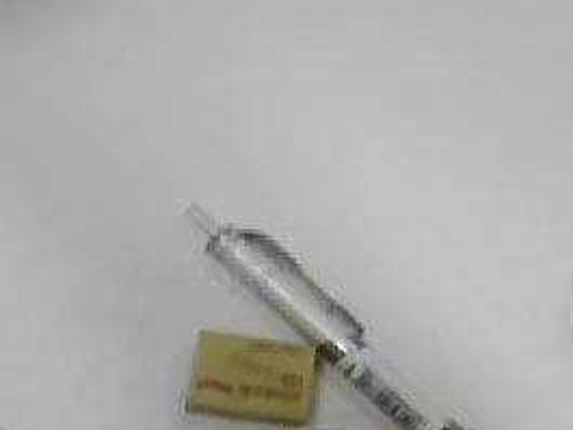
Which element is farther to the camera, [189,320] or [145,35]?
[145,35]

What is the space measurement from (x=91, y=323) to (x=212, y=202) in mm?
46

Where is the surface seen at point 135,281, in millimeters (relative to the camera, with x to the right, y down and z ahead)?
(-40, 18, 291)

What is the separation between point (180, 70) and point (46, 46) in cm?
3.7

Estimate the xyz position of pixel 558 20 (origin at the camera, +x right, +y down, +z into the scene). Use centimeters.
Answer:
(8.6, -6.2, 33.2)

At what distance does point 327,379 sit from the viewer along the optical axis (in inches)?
11.29

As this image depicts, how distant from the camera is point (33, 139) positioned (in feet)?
0.994

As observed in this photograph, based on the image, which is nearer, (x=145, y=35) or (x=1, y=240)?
(x=1, y=240)

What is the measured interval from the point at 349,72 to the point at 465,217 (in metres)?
0.056

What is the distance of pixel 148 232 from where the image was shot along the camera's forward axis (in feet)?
0.973

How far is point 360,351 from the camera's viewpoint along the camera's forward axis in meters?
0.286

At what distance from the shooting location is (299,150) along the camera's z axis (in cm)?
30.9

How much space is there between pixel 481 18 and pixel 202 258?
0.116 m

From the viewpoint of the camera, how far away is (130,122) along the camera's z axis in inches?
12.10

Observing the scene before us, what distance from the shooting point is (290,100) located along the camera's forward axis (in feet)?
1.030

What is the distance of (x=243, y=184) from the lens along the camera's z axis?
30.4cm

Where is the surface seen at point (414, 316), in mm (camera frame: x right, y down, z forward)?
(35, 28, 295)

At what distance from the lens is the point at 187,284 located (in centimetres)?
29.3

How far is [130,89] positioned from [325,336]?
0.089m

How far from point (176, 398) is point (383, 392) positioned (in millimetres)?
54
